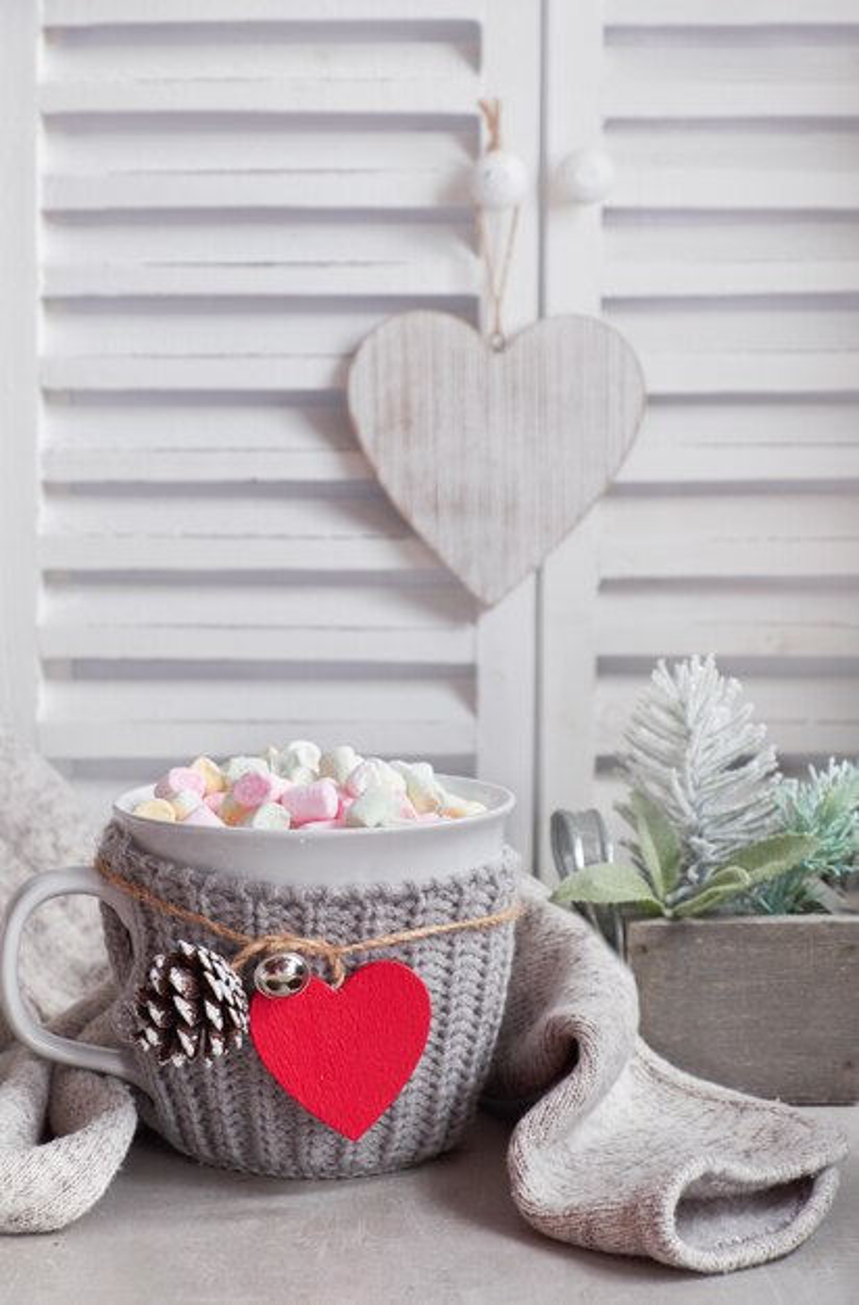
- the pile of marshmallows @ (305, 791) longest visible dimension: 96 mm
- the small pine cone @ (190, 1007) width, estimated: 32 mm
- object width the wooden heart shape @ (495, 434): 102 mm
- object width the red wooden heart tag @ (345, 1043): 46 mm
